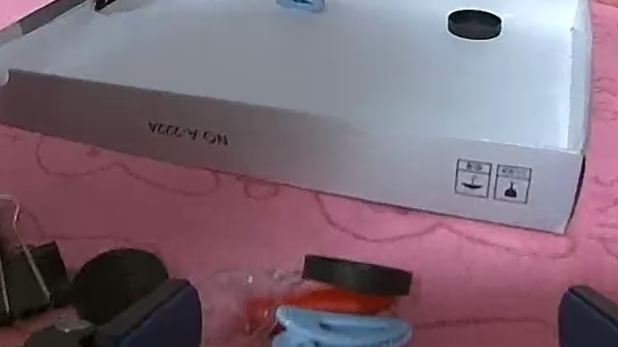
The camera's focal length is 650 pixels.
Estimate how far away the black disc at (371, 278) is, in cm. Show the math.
True size: about 3.3 cm
Endpoints: (304, 267), (411, 286)
Size in pixels = sqrt((411 - 304)^2 + (286 - 267)^2) = 109 px
Depth = focal length * true size / size in pixels = 650 * 3.3 / 109 = 19.7 cm
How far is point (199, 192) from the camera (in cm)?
25.1
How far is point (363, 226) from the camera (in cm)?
23.7
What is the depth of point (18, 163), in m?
0.265
